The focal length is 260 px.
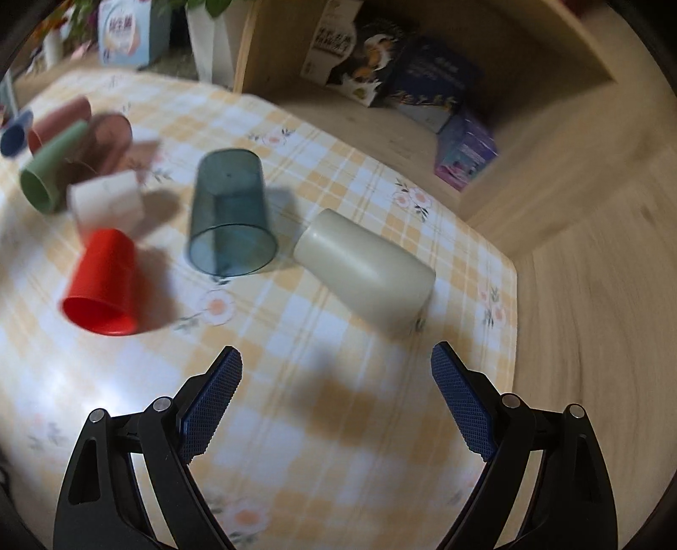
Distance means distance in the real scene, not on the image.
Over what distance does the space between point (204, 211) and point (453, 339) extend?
271mm

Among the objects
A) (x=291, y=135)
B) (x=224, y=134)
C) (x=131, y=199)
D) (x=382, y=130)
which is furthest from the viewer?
(x=382, y=130)

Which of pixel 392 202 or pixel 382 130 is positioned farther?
pixel 382 130

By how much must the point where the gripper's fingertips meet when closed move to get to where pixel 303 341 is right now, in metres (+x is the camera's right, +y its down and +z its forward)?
(-0.026, 0.013, 0.080)

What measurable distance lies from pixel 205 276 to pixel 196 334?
0.050 metres

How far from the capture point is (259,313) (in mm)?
205

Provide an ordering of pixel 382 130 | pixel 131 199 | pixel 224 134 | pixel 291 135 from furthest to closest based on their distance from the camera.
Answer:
pixel 382 130
pixel 291 135
pixel 224 134
pixel 131 199

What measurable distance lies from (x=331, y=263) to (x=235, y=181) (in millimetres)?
96

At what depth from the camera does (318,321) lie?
0.723 feet

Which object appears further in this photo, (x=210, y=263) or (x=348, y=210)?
(x=348, y=210)

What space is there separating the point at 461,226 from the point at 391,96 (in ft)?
1.185

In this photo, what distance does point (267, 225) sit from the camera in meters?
0.170

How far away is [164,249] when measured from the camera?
19.6 cm

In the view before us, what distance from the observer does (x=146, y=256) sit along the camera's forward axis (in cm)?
18.7

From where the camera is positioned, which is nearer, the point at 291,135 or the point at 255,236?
the point at 255,236

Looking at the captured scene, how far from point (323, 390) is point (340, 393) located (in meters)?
0.015

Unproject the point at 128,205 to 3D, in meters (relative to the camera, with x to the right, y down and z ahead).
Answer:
(-0.169, -0.063, 0.159)

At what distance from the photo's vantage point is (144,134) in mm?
231

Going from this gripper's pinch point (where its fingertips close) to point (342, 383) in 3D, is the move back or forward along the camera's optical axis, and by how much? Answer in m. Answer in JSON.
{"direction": "forward", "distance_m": 0.077}

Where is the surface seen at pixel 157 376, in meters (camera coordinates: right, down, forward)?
(-0.134, 0.072, 0.155)

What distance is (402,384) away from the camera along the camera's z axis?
22.3 centimetres

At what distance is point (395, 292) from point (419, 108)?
0.514m

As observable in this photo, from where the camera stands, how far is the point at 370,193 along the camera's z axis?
308 millimetres

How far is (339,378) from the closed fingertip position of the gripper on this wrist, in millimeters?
89

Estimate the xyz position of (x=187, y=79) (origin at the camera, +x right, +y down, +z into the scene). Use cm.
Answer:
(-28.8, -39.8, 33.6)

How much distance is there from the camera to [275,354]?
0.645ft

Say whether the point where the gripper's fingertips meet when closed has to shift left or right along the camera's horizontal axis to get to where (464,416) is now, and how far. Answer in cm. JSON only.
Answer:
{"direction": "right", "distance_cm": 4.5}
